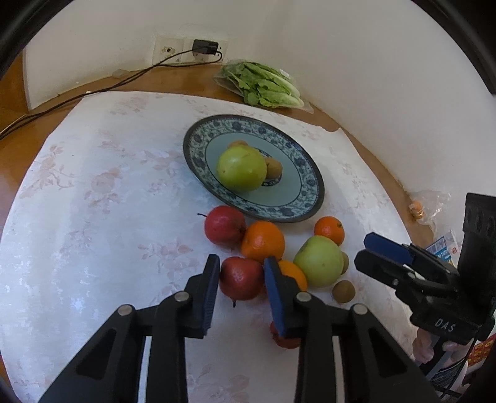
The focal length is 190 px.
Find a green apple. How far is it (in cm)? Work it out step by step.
Location: (242, 169)
Endpoints: (219, 158), (264, 179)
Size in pixels = √((264 - 219)² + (179 - 158)²) = 50 px
Physical size ≈ 4.5 cm
Distance from the camera = focal length × physical size / size in pixels = 190 × 4.5 / 50 = 17.1 cm
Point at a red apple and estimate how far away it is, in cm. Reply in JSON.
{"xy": [240, 279], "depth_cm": 11.6}
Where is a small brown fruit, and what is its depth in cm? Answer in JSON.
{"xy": [343, 291], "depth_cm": 14.8}
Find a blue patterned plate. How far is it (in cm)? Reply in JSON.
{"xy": [313, 192], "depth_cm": 22.0}
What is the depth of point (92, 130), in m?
0.17
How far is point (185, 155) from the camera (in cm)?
17.0
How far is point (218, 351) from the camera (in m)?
0.11
